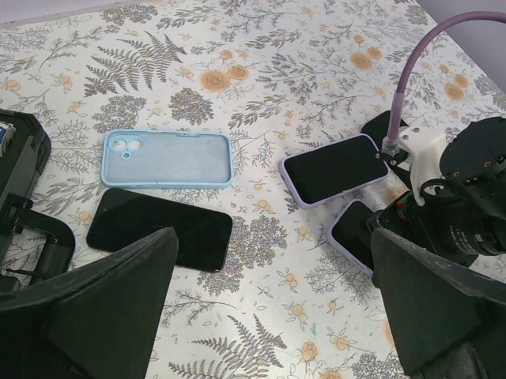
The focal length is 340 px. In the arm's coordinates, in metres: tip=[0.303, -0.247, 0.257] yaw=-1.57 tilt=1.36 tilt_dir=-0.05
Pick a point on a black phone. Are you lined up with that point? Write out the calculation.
Black phone: at (132, 215)
Going straight down, the gripper lands at: (217, 314)
Offset right in the image: about -0.102 m
Offset up in the image: about 0.100 m
Image right, in the arm's axes = (cos(yaw), sin(yaw)) = (cos(-1.57), sin(-1.57)) = (0.001, -1.000)
Image up, in the arm's axes = (-sin(yaw), cos(yaw)) = (1.000, 0.001)
Move = offset right * image right + offset up * image up = -0.102 * (0.001, -1.000) + 0.100 * (1.000, 0.001) = (0.100, 0.102) m
New position = tip + move = (0.303, -0.247) + (0.100, 0.102) = (0.403, -0.145) m
Distance to move = sqrt(0.100^2 + 0.102^2) = 0.143 m
Lined up (within 0.02 m)? 0.143 >= 0.02, so no
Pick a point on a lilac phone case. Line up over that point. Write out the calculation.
Lilac phone case: at (304, 205)
Going straight down, the gripper lands at: (217, 314)
Offset right in the image: about 0.098 m
Offset up in the image: about 0.134 m
Image right, in the arm's axes = (cos(yaw), sin(yaw)) = (cos(-1.57), sin(-1.57)) = (0.001, -1.000)
Image up, in the arm's axes = (-sin(yaw), cos(yaw)) = (1.000, 0.001)
Move = offset right * image right + offset up * image up = 0.098 * (0.001, -1.000) + 0.134 * (1.000, 0.001) = (0.134, -0.098) m
New position = tip + move = (0.303, -0.247) + (0.134, -0.098) = (0.437, -0.345) m
Distance to move = sqrt(0.134^2 + (-0.098)^2) = 0.166 m
Lined up before the move (within 0.02 m)? 0.166 >= 0.02, so no
